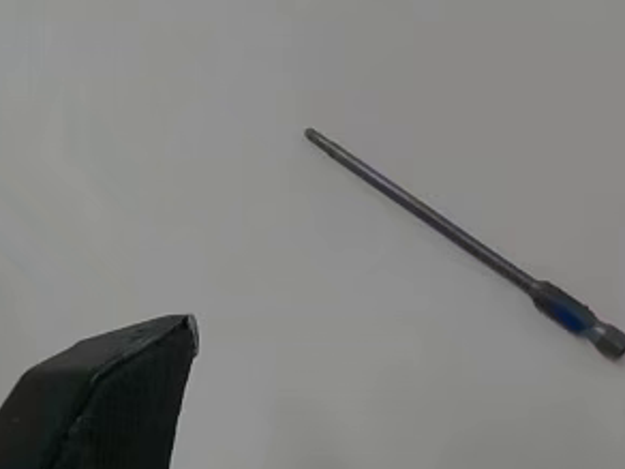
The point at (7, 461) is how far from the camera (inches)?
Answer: 2.6 inches
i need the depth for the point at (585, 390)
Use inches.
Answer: 7.1 inches
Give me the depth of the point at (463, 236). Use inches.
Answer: 7.9 inches
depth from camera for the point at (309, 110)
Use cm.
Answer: 21.9 centimetres
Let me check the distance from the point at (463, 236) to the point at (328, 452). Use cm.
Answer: 6.1 centimetres
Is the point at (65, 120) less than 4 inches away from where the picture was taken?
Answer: no
